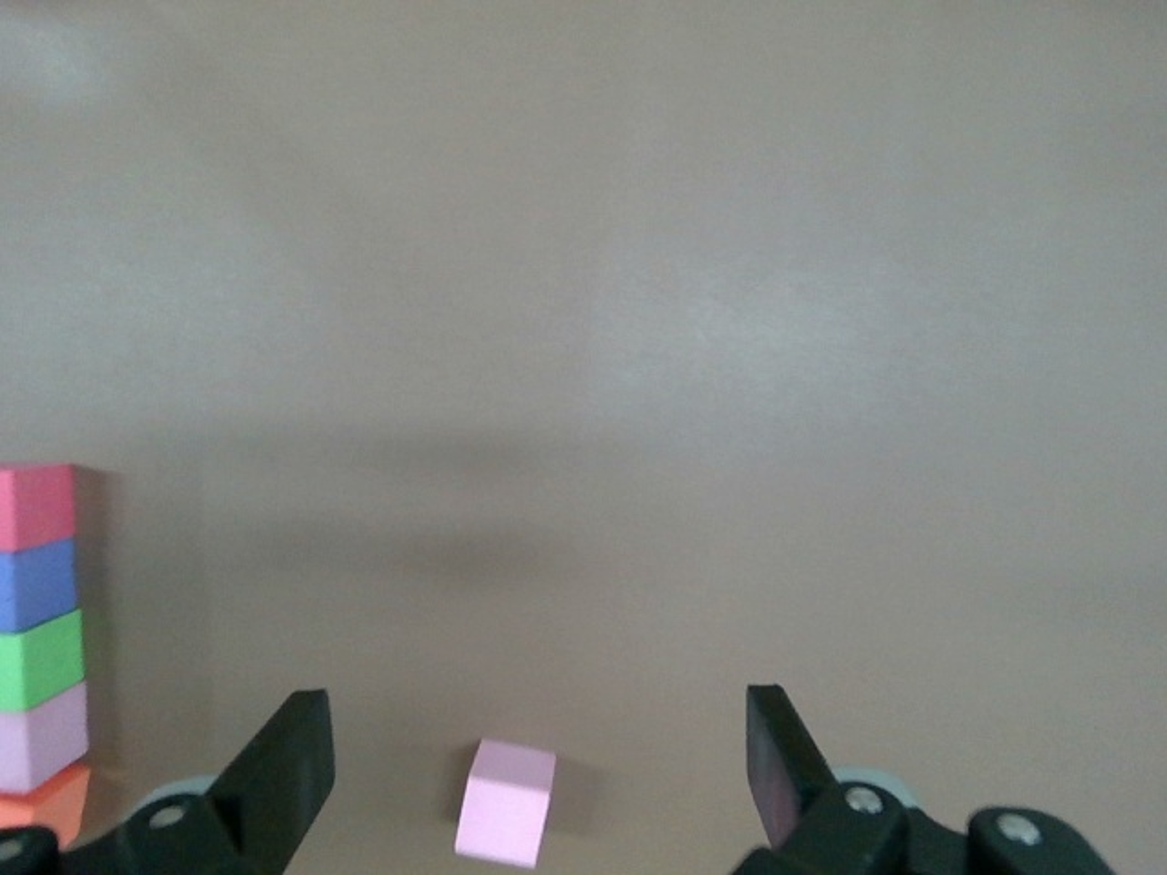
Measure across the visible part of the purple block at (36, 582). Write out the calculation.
Actual size ≈ 6.1 cm
Edges: (35, 547), (38, 623)
Size in pixels = √((38 - 35)² + (623 - 547)²) = 76 px
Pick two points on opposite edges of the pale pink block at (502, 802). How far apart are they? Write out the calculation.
Actual size ≈ 6.1 cm
Edges: (466, 795), (546, 811)
Size in pixels = √((546 - 466)² + (811 - 795)²) = 82 px
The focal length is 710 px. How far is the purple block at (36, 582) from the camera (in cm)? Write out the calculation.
Distance from the camera = focal length × actual size / size in pixels = 710 × 6.1 / 76 = 57.0 cm
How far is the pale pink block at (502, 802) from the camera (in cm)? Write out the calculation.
Distance from the camera = focal length × actual size / size in pixels = 710 × 6.1 / 82 = 52.8 cm
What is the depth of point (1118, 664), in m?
0.554
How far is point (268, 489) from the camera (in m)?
0.571
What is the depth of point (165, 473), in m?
0.573
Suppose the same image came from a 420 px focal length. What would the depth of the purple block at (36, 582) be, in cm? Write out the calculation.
Distance from the camera = focal length × actual size / size in pixels = 420 × 6.1 / 76 = 33.7 cm
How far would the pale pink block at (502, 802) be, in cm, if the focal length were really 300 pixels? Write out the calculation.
Distance from the camera = focal length × actual size / size in pixels = 300 × 6.1 / 82 = 22.3 cm
